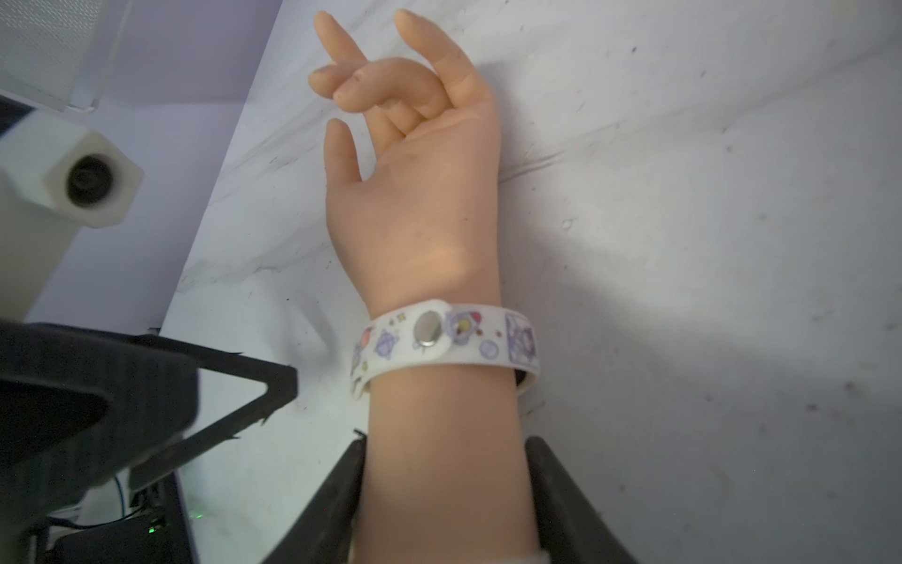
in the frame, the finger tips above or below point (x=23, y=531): above
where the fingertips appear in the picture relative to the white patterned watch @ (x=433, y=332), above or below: below
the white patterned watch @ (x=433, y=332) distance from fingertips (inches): 1.6
